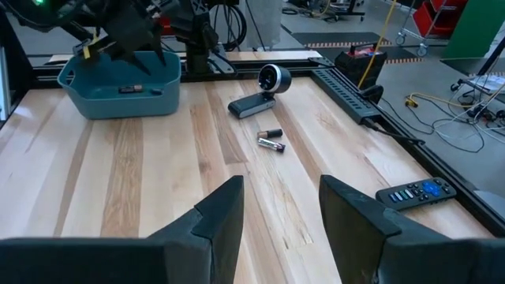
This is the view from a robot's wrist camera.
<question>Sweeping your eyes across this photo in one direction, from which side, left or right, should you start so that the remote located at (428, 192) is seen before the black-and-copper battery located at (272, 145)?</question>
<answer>right</answer>
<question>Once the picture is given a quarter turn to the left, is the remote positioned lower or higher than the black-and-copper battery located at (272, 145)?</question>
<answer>higher</answer>
